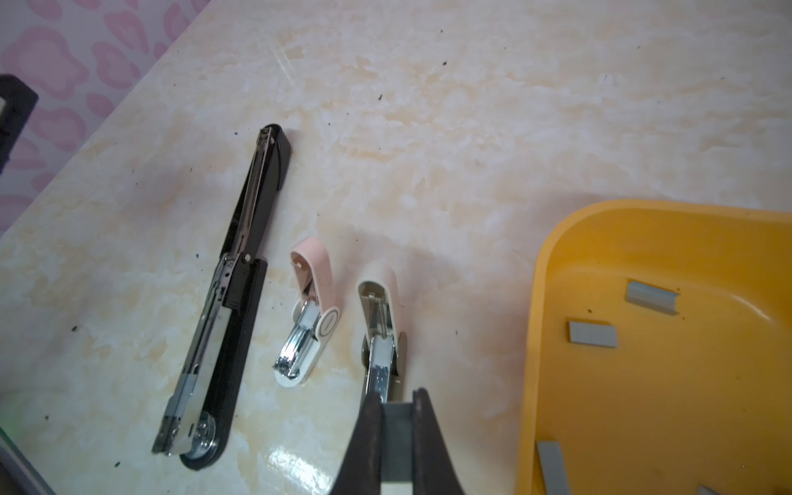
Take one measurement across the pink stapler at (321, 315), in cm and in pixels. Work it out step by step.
True size ≈ 3.6 cm
Edges: (293, 311), (338, 318)
Size in the image = √((338 - 293)² + (318 - 311)²) = 46 px
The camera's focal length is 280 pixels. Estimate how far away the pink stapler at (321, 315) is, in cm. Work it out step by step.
Depth = focal length × true size / size in the image = 280 × 3.6 / 46 = 21.9 cm
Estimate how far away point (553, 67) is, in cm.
28.3
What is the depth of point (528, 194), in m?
0.236
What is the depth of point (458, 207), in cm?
24.4
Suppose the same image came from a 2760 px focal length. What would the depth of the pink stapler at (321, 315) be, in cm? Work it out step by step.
Depth = focal length × true size / size in the image = 2760 × 3.6 / 46 = 216.0 cm
